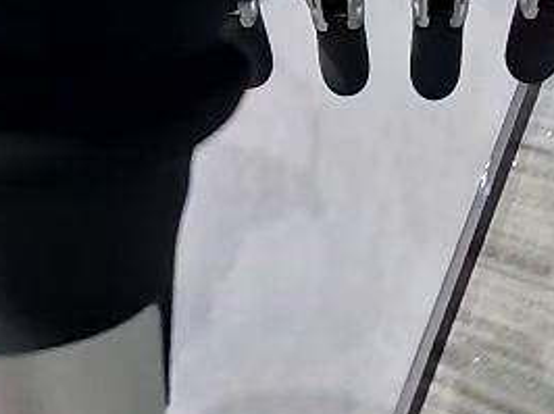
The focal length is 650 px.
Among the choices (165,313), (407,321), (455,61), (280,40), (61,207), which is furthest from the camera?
(407,321)

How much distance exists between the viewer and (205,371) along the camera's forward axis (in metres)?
0.334

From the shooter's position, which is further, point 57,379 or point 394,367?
point 394,367

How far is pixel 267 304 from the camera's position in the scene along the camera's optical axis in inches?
14.04

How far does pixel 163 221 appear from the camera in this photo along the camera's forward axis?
7.5 centimetres

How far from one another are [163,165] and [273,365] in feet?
1.062

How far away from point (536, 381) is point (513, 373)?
0.86 inches

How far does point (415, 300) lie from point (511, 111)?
0.188 metres

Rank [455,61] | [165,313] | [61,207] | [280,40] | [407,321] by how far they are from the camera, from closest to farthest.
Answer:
[61,207] → [165,313] → [455,61] → [280,40] → [407,321]

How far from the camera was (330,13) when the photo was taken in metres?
0.152

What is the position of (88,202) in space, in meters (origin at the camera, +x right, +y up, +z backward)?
(-0.017, 0.000, -0.065)

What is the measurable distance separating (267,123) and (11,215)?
254 millimetres

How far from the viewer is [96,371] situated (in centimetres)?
7.7

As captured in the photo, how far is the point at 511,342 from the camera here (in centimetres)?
58.3

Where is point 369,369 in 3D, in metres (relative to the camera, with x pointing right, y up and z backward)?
(0.069, -0.122, -0.482)

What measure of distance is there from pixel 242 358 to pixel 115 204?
299 millimetres

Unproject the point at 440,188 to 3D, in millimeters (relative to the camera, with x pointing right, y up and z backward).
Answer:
(122, 14, -480)

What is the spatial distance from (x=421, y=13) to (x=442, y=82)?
0.026 metres

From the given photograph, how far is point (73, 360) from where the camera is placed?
74 mm

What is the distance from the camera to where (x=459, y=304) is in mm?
595

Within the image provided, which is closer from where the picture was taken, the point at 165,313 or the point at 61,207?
the point at 61,207

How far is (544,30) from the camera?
148mm
